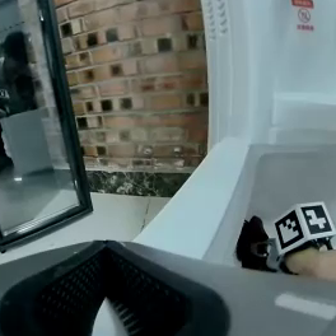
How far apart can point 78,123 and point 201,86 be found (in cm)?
48.1

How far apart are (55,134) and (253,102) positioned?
535 mm

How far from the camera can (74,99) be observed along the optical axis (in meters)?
0.638

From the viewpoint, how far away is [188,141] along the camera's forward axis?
0.695 metres

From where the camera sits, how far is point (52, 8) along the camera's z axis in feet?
1.149

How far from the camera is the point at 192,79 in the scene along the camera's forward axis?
58.8cm

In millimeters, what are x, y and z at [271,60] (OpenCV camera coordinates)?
(127, -118, 205)

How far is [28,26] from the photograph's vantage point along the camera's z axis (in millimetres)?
343

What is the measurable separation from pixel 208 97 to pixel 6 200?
725 mm

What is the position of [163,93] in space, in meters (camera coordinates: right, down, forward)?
(-0.006, -0.244, 0.616)

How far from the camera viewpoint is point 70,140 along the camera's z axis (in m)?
0.536

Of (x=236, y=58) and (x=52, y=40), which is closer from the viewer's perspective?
(x=236, y=58)

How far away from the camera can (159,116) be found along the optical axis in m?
0.656

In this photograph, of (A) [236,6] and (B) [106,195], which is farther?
(B) [106,195]

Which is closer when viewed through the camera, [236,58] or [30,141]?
[236,58]

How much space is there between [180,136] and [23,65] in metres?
0.554

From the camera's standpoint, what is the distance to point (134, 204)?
0.759 m
